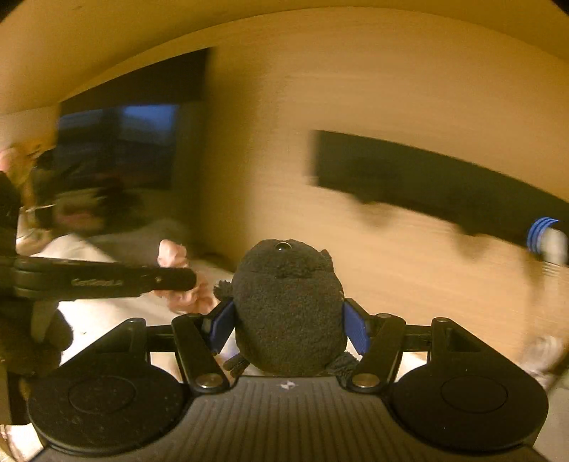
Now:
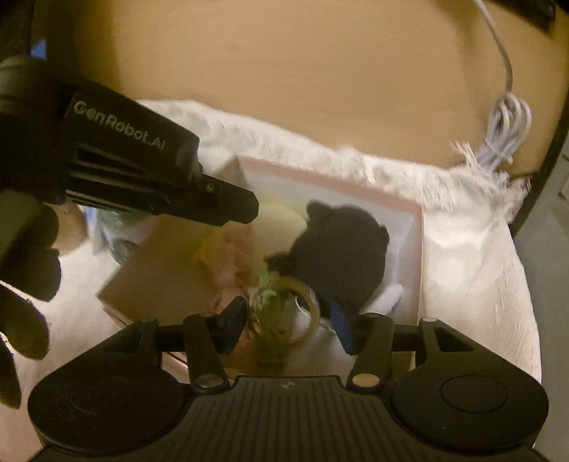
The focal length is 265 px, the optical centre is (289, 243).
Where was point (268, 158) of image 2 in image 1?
hidden
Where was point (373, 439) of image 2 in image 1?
on the gripper
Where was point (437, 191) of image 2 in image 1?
hidden
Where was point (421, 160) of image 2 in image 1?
hidden
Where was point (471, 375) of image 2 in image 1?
on the gripper
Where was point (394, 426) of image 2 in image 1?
on the gripper
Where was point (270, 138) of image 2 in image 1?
hidden
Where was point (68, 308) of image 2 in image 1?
out of view
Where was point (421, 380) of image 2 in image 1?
on the gripper
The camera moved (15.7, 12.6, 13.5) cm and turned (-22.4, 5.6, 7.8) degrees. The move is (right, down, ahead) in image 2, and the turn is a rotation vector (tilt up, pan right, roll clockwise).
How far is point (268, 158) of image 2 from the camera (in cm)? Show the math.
Match in image 1: hidden, so can't triangulate
Depth by eye: about 29.2 cm
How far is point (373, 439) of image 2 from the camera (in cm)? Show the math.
Match in image 1: it moves with the camera, so can't triangulate
Depth by eye: about 3.9 cm
